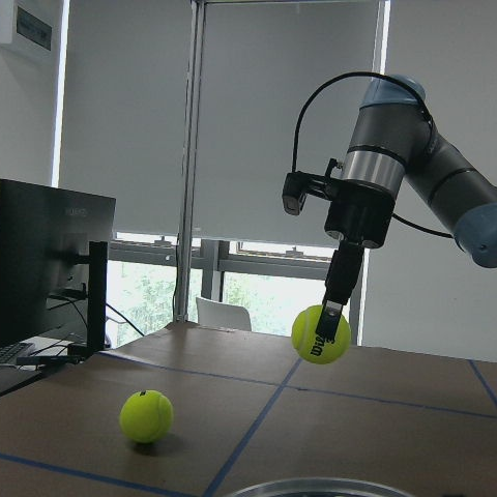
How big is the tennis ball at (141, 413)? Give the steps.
Actual size ≈ 6.7 cm
Opposite edges: (123, 404), (169, 427)
Apparent size = √((169 - 123)² + (427 - 404)²) = 51 px
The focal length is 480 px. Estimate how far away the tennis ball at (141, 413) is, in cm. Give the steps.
Distance = focal length × actual size / apparent size = 480 × 6.7 / 51 = 63.1 cm
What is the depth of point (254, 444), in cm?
66.0
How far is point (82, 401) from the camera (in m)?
0.756
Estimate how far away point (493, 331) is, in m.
2.311
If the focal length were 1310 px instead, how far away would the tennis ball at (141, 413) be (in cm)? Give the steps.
Distance = focal length × actual size / apparent size = 1310 × 6.7 / 51 = 172.1 cm
